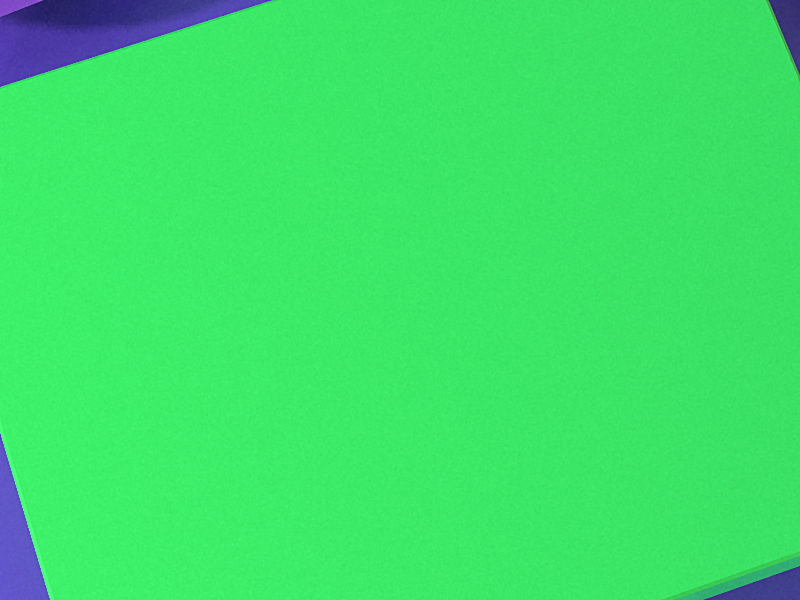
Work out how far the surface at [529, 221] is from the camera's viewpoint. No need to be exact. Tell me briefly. Along the camera's viewing axis, the surface at [529, 221] is 409 mm out.
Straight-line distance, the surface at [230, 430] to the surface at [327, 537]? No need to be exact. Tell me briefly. Measured point to point, the surface at [230, 430] and the surface at [327, 537] are 29 mm apart.
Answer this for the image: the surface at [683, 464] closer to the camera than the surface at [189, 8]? Yes.
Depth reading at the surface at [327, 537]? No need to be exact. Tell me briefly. Along the camera's viewing axis, the surface at [327, 537] is 393 mm out.
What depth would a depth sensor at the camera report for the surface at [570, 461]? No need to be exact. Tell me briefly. The distance from the camera to the surface at [570, 461] is 397 mm.
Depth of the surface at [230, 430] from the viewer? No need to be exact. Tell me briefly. Along the camera's viewing axis, the surface at [230, 430] is 398 mm out.
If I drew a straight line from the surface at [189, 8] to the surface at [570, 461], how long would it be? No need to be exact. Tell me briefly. Taking depth into account, the surface at [189, 8] and the surface at [570, 461] are 151 mm apart.
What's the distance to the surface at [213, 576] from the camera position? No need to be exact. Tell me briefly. The range from the camera to the surface at [213, 576] is 391 mm.
